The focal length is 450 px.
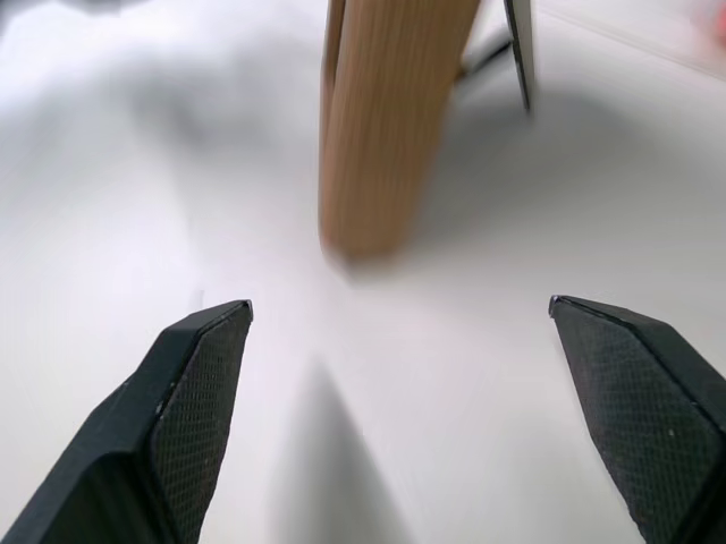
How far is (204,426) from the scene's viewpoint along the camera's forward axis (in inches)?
2.85

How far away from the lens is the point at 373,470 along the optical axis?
12.8 cm

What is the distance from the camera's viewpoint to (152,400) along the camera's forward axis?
61mm

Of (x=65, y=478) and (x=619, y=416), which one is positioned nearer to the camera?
(x=65, y=478)

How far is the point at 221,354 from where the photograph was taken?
0.08 metres

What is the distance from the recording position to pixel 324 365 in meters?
0.15

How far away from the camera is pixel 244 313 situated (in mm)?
99

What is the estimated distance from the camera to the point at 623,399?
0.07 metres

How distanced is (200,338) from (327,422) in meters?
0.07

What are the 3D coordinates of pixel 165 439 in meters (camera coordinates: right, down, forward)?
(-0.026, 0.023, 0.060)

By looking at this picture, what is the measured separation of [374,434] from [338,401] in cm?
1.5

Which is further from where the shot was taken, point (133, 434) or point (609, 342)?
point (609, 342)

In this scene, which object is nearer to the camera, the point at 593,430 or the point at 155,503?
the point at 155,503

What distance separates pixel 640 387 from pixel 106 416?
0.08 meters

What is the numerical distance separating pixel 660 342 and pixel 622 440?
1.8 centimetres

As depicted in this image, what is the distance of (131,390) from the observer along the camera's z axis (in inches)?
2.49

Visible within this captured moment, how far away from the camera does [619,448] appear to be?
76 mm

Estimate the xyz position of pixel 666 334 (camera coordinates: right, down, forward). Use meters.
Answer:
(0.050, 0.010, 0.072)

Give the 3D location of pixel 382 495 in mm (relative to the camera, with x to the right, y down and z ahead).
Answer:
(7, 63, 124)

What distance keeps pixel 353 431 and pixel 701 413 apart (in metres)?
0.10

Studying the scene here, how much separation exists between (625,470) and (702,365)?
2.2 centimetres
